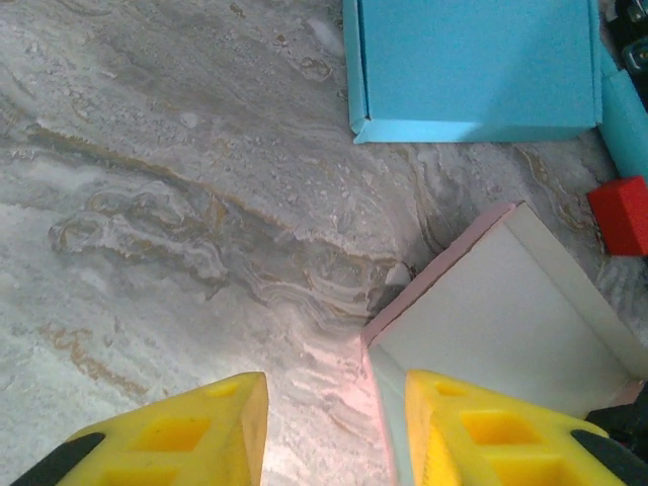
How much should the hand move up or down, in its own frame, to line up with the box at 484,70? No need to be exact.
Looks like 6 cm up.
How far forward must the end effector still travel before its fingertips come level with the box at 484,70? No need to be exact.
Roughly 24 cm ahead of the tips.
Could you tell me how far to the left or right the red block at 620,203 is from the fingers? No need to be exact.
About 23 cm right.
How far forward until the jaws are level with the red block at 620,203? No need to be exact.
Looks like 23 cm.
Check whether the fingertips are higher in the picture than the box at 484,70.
No.
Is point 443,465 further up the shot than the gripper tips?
No.
